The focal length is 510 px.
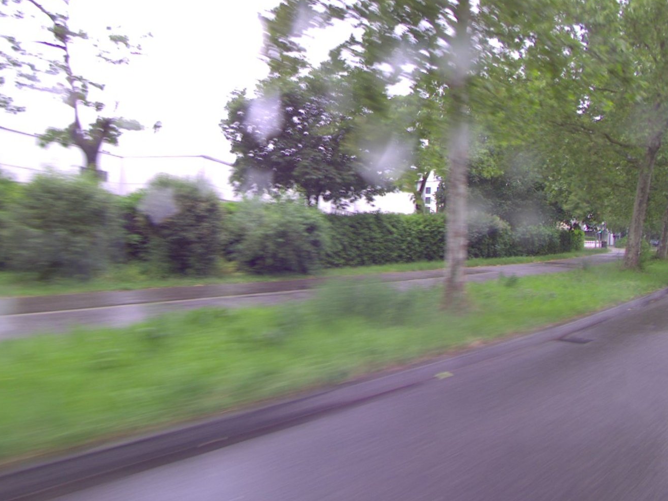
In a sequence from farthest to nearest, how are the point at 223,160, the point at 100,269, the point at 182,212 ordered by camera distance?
the point at 223,160 → the point at 182,212 → the point at 100,269

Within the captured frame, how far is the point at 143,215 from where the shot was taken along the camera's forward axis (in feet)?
42.7

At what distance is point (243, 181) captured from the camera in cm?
2356

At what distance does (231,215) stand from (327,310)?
31.9 feet

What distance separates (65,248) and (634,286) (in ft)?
48.7

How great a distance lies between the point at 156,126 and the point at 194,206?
5.11 meters

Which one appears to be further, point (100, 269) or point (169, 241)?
point (169, 241)

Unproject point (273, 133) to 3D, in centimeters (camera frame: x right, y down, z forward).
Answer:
(-258, -478, 2129)

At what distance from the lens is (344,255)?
71.9ft

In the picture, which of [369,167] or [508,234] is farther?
[508,234]

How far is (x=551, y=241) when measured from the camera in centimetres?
4714

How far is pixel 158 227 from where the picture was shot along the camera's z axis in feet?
44.0

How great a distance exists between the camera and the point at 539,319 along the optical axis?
893cm

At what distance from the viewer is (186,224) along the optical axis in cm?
1310

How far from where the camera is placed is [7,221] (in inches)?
411

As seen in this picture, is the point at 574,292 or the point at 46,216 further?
the point at 574,292

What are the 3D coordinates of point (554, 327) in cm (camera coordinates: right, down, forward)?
(358, 120, 855)

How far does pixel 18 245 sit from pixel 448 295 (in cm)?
928

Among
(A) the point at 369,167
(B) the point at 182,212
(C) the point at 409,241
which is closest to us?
(B) the point at 182,212

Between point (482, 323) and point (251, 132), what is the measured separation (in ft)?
51.9

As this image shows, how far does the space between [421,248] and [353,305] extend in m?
17.9

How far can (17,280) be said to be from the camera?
11.7 metres

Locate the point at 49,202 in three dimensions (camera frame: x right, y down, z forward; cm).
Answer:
(-649, -105, 1110)
